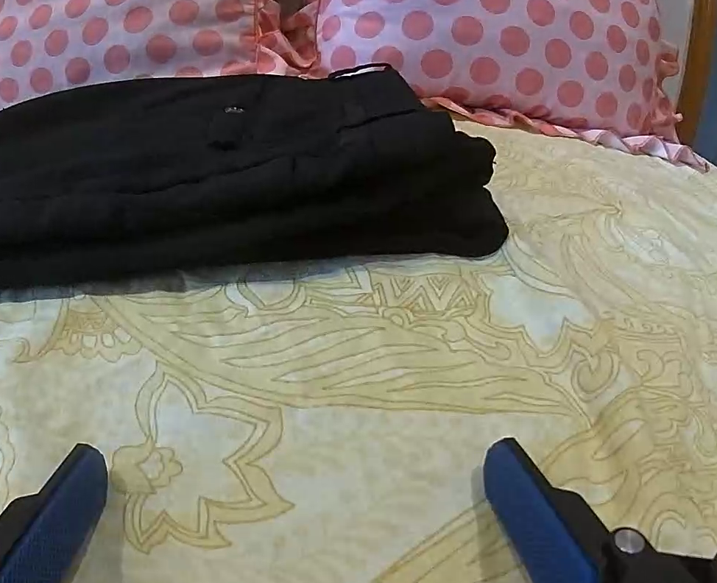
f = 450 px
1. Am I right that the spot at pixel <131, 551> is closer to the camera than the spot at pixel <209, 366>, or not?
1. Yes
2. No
1
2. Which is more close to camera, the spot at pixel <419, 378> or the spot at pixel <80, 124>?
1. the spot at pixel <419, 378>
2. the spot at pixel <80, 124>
1
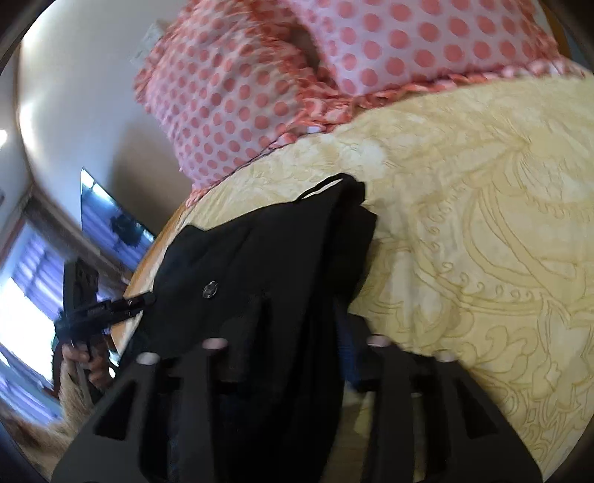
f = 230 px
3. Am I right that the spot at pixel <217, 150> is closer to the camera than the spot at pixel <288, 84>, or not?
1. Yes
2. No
2
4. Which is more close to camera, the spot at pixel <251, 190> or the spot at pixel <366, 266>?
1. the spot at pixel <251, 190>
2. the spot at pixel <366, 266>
2
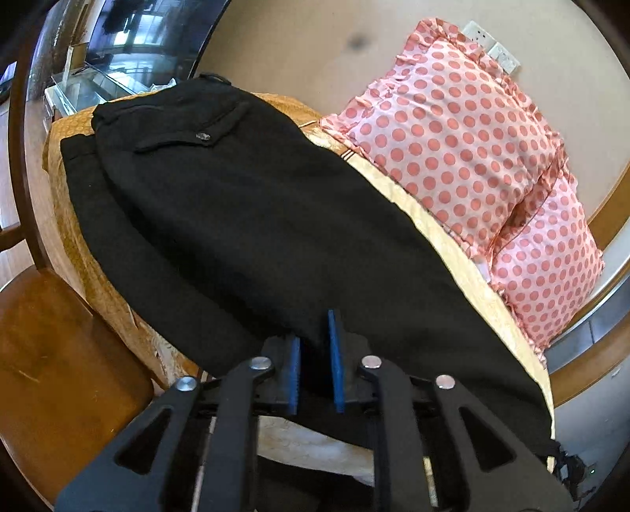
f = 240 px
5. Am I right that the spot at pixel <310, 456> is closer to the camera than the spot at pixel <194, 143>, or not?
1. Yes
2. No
1
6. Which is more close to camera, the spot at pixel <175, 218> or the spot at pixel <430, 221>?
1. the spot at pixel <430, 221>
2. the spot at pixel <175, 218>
2
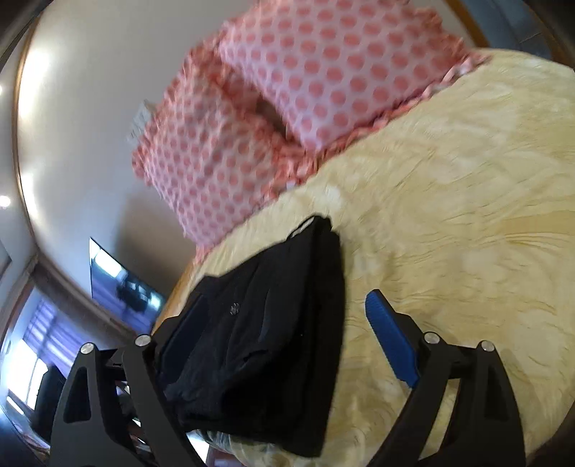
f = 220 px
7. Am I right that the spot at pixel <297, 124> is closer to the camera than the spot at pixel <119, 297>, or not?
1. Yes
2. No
1
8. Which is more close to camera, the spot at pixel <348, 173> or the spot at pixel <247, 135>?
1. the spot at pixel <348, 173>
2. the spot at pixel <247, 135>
1
